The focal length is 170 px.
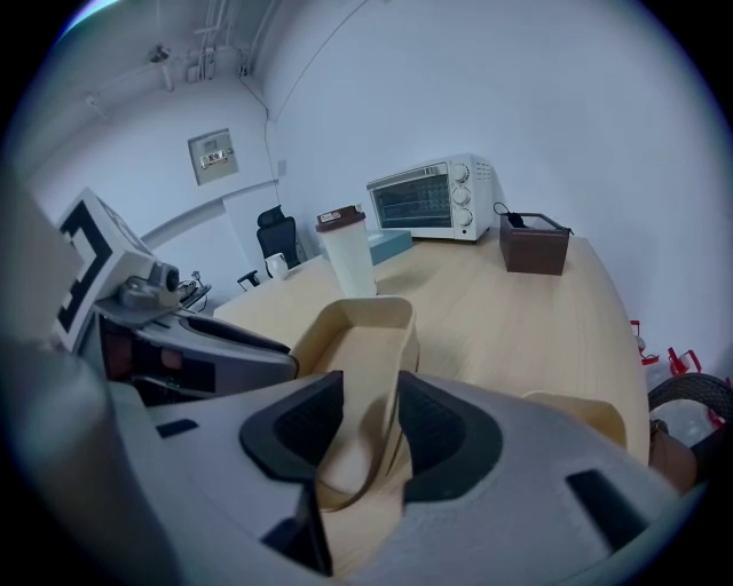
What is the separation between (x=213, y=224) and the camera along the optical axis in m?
1.44

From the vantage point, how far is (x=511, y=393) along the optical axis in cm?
13.3

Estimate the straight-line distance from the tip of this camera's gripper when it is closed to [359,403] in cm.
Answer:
4.9

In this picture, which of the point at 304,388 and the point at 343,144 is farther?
the point at 343,144

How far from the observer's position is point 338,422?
0.09m

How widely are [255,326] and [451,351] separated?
42.5 cm

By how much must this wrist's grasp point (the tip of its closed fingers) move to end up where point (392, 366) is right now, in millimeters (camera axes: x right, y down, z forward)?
(29, 16, 35)

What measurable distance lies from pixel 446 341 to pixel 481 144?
0.72 m

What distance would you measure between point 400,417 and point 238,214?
2.27 metres

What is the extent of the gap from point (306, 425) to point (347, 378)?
0.268 ft

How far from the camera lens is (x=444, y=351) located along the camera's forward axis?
0.678 ft

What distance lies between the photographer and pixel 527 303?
0.23 meters

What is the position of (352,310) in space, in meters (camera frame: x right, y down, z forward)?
(-0.016, 0.025, 0.184)

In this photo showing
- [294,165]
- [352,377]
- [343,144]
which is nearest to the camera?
[352,377]

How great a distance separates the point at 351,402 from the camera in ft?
0.43

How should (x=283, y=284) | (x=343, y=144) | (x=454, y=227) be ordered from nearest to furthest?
(x=454, y=227)
(x=283, y=284)
(x=343, y=144)

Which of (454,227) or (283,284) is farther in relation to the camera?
(283,284)

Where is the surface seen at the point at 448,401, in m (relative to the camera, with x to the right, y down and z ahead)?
(0.036, 0.051, 0.065)

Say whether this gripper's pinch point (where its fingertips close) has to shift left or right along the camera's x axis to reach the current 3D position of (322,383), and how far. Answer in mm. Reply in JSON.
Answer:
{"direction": "left", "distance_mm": 18}

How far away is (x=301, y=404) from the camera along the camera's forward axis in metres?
0.07

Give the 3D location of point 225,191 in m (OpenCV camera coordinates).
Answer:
(-1.526, -1.032, 1.399)

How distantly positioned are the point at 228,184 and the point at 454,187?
7.111ft

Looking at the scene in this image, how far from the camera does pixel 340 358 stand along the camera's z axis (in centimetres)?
16.0

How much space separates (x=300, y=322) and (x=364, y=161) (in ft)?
3.20

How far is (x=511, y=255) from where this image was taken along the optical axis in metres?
0.30

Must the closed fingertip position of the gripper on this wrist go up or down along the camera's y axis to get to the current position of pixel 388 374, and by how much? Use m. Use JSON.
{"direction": "down", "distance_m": 0.021}
